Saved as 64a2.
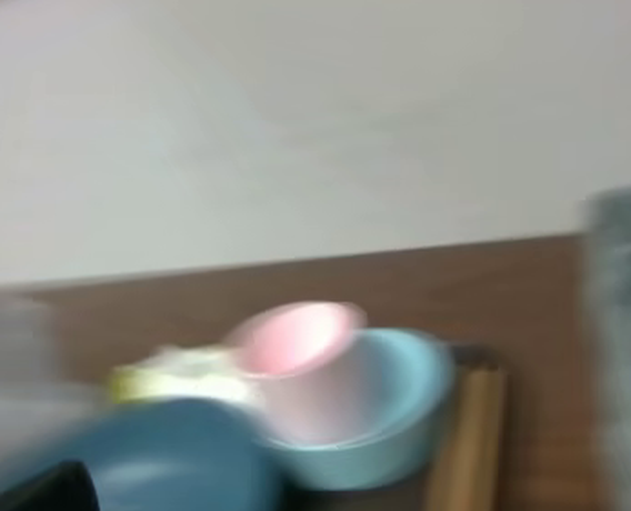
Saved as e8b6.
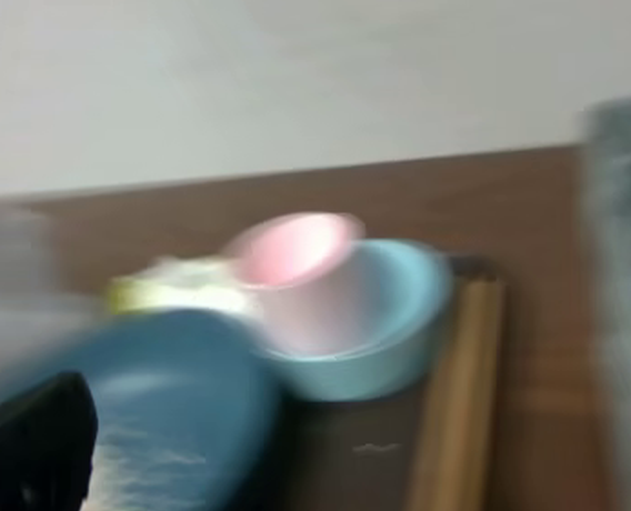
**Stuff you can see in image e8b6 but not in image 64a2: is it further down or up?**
Down

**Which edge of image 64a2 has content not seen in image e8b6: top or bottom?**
Top

